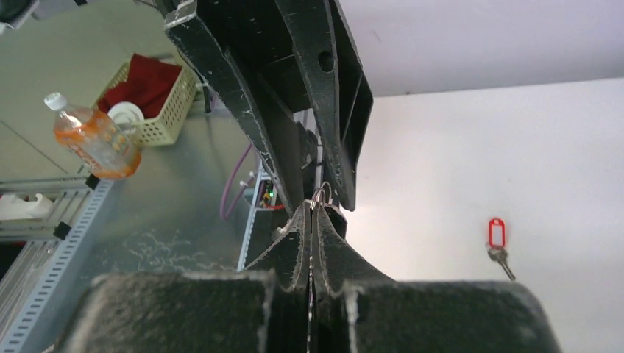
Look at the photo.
In camera coordinates, the spot at pixel <397, 237> has a depth of 51.4 cm.
Seen from the camera, of the spot at pixel <123, 256> and the spot at pixel <481, 96> the further one is the spot at pixel <481, 96>.
The spot at pixel <435, 159> lies at roughly 59.7 cm from the camera.
Straight-line distance, the spot at pixel <397, 237> to the spot at pixel <112, 194>: 58.6 cm.
From where the picture was taken, the spot at pixel <364, 53> is about 71.1 cm away.
The direct distance between the spot at pixel <435, 159> and the spot at pixel <364, 53> works out to 29.3 cm.
